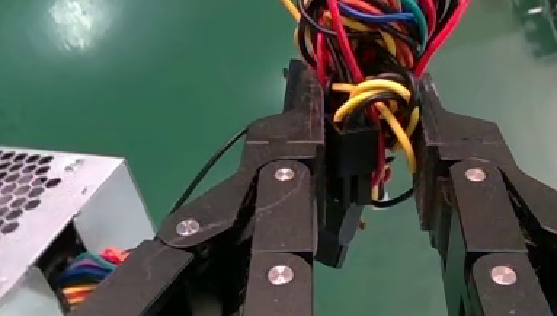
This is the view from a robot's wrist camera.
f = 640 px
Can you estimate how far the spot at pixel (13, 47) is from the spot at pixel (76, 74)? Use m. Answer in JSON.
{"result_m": 0.18}
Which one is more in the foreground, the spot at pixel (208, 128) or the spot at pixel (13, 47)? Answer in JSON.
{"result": "spot at pixel (13, 47)"}
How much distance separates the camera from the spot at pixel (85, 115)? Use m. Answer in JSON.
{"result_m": 1.63}
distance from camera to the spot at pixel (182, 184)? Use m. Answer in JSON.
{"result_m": 1.88}
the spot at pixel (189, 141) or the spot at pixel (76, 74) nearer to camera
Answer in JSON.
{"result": "spot at pixel (76, 74)"}
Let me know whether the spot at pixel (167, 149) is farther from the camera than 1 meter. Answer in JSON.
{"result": true}
